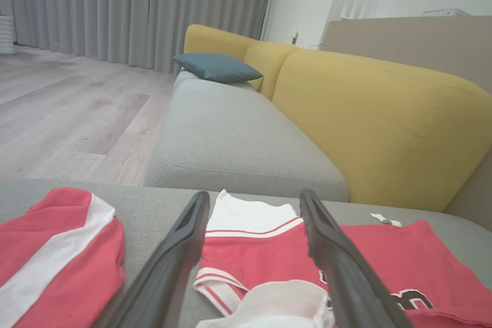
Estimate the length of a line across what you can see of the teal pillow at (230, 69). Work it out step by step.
Physical size ≈ 62.6 cm
Opposite edges: (174, 60), (262, 75)
Apparent size = √((262 - 174)² + (75 - 60)²) = 89 px
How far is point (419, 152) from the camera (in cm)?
58.8
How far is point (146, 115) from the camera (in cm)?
167.6
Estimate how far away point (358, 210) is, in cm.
48.5
